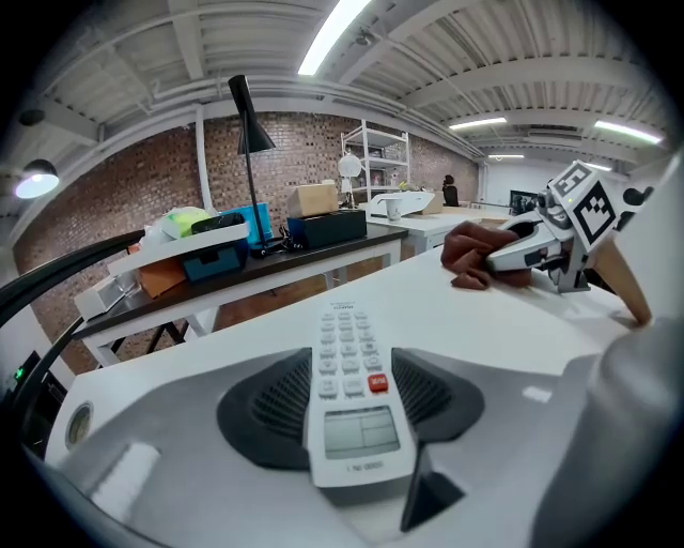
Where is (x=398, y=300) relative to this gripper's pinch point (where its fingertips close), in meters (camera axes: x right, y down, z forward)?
(0.052, -0.019, 0.069)

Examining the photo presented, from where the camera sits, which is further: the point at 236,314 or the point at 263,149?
the point at 236,314

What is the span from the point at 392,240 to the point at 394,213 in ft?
0.56

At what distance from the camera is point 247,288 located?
0.35 metres

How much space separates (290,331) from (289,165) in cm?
261.4

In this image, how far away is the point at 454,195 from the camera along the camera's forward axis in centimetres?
230.1

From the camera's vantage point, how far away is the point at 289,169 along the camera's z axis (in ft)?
6.85

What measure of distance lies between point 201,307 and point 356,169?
37.06 inches

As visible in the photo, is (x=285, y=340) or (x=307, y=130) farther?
(x=307, y=130)

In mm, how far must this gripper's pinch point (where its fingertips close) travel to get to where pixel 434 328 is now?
77

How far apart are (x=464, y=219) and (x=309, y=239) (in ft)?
2.38

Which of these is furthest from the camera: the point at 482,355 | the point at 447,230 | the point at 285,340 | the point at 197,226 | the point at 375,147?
the point at 375,147

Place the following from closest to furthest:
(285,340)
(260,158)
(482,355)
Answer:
(482,355), (285,340), (260,158)

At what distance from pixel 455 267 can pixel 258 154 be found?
2.64 m

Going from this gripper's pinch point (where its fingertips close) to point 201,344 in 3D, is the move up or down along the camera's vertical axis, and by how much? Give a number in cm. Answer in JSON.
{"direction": "down", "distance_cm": 2.5}

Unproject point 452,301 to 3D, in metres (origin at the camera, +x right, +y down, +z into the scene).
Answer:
(0.123, 0.036, 0.165)

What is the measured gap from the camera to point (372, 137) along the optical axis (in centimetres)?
206.0

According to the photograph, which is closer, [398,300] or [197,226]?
[398,300]

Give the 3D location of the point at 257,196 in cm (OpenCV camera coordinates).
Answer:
(-125.0, -104.3, 200.2)

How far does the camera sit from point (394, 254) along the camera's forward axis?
581 millimetres

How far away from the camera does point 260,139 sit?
393mm

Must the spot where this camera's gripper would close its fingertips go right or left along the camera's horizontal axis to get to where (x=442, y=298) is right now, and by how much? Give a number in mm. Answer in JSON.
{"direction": "right", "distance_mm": 106}

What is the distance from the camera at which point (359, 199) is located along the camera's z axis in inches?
107.72

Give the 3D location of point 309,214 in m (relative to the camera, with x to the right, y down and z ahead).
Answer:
(-0.101, -0.155, 0.431)

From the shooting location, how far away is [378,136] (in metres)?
2.00

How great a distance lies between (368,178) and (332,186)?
1.96 meters

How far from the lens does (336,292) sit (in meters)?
0.21
